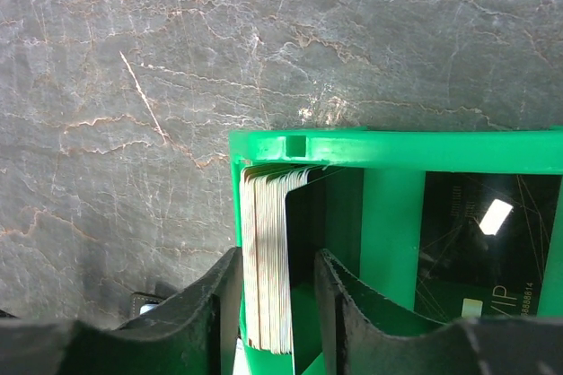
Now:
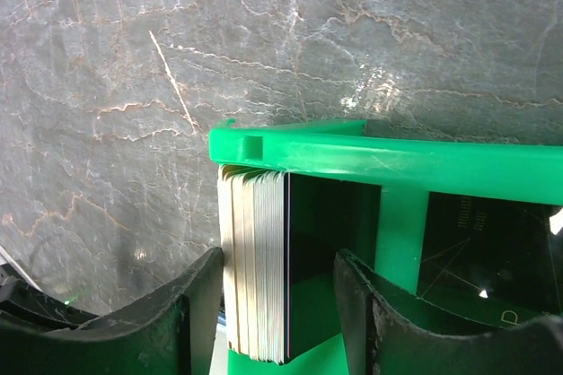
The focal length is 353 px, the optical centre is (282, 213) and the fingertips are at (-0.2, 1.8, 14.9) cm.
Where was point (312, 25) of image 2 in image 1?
[272, 48]
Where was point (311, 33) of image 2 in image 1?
[270, 55]
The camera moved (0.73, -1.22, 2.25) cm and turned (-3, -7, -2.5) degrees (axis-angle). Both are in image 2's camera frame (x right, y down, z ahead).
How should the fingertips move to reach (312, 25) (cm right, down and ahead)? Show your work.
In image 1: (272, 48)
Lens distortion: small
Without the rotation = (272, 48) rotated by (3, 7, 2.5) degrees = (323, 25)
Shift in x = 323 - 312 = 11 px
Pixels from centre = 323 - 282 = 41 px
Depth = (focal length * move right - pixels from centre * move ahead) / shift = (353 * 0.73 - 41 * 2.25) / 11 = (257.69 - 92.25) / 11 = 165.44 / 11 = 15.0 cm
Right of the camera = (x - centre x) * depth / focal length = (312 - 282) * 15.0 / 353 = 1.3 cm
Down from the camera = (y - centre y) * depth / focal length = (25 - 213) * 15.0 / 353 = -8.0 cm
Offset = (right, down, depth) - fingertips = (1.3, -8.0, 15.0) - (-0.2, 1.8, 14.9) = (1.5, -9.8, 0.1) cm
Between the fingers? no
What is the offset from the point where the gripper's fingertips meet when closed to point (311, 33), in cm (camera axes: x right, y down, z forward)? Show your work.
In image 1: (270, 55)
Lens distortion: small
Without the rotation = (270, 55) rotated by (3, 7, 2.5) degrees = (321, 32)
Shift in x = 321 - 311 = 10 px
Pixels from centre = 321 - 282 = 39 px
Depth = (focal length * move right - pixels from centre * move ahead) / shift = (353 * 0.73 - 39 * 2.25) / 10 = (257.69 - 87.75) / 10 = 169.94 / 10 = 17.0 cm
Right of the camera = (x - centre x) * depth / focal length = (311 - 282) * 17.0 / 353 = 1.4 cm
Down from the camera = (y - centre y) * depth / focal length = (33 - 213) * 17.0 / 353 = -8.7 cm
Offset = (right, down, depth) - fingertips = (1.4, -8.7, 17.0) - (-0.2, 1.8, 14.9) = (1.6, -10.5, 2.1) cm
Between the fingers? no
